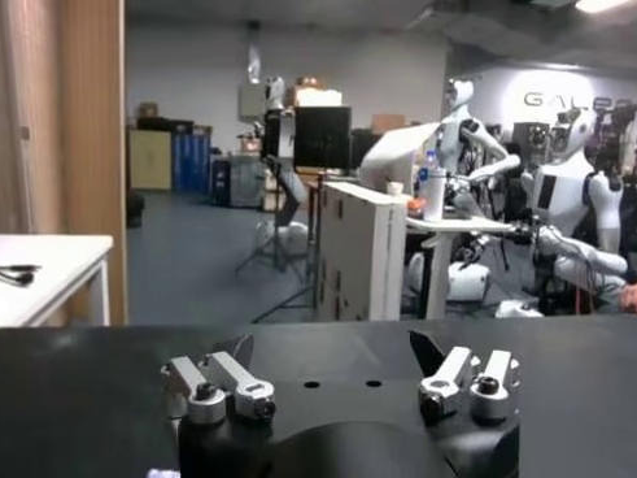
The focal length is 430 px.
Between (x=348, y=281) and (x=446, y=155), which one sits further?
(x=446, y=155)

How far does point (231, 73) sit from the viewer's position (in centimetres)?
615.5

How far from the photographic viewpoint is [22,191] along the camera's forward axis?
1.631m

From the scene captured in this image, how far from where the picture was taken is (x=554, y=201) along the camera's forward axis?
2.007m

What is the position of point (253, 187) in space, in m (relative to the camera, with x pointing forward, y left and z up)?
(6.099, 0.928, 0.731)

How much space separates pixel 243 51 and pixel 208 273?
3953 mm

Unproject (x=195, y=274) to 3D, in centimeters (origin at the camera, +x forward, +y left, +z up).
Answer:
(338.7, 98.1, -28.4)

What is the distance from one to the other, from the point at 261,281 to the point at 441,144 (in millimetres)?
1667

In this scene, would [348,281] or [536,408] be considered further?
[348,281]

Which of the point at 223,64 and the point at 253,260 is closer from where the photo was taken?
the point at 253,260

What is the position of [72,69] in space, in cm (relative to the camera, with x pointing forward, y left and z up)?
(189.4, 110.6, 75.8)

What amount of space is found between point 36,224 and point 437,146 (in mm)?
2448

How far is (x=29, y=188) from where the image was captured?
1.641m

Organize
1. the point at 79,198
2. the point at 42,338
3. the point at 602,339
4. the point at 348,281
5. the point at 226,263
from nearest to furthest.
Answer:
the point at 42,338 < the point at 602,339 < the point at 348,281 < the point at 79,198 < the point at 226,263

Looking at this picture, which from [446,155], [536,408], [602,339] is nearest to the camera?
[536,408]

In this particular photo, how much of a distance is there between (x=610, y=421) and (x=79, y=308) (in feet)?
7.566

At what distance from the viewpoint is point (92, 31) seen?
1.818m

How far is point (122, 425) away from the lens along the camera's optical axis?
1.319 feet

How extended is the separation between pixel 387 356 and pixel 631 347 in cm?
38.5

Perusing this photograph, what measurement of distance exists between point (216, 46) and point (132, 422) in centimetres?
651.8

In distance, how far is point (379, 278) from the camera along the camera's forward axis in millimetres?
1402

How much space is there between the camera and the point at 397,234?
4.551 feet

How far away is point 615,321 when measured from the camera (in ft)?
2.379
